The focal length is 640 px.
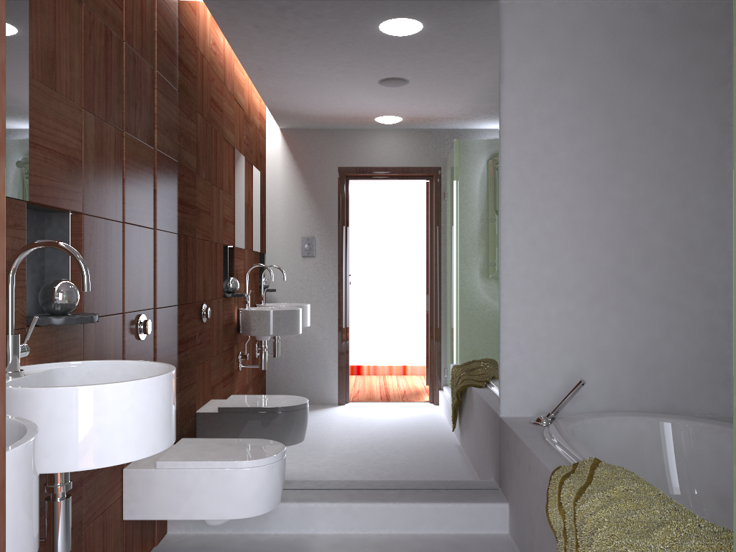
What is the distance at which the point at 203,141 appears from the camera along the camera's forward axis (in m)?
2.85

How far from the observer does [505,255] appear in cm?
287

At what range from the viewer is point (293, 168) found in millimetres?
2845

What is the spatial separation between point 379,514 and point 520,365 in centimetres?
90

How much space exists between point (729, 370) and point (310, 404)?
1885 millimetres

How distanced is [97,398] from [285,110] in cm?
187

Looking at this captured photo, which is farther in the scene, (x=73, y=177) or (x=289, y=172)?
(x=289, y=172)

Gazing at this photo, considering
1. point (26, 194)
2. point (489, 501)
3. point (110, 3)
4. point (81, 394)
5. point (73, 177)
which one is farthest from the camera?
point (489, 501)

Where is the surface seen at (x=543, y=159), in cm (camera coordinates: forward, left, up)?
(287, -79, 53)

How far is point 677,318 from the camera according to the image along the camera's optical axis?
2866 mm

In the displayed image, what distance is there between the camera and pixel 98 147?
6.66 ft

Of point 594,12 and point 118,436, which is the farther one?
point 594,12

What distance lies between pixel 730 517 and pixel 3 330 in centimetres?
279

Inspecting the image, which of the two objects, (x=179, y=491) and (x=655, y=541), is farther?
(x=179, y=491)

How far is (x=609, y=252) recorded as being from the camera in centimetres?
287

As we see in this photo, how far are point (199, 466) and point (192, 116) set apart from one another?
5.00 feet

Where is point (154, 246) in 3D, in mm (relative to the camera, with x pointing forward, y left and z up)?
(2550, 852, 116)

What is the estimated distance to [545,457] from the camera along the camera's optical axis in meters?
2.22

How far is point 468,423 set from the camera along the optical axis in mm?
2845

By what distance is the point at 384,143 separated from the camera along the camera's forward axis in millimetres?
2844

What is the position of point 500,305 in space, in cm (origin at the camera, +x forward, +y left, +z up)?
(287, -60, -13)

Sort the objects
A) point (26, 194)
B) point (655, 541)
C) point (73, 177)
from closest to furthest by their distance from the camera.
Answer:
point (655, 541) < point (26, 194) < point (73, 177)

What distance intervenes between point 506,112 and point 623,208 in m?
0.68
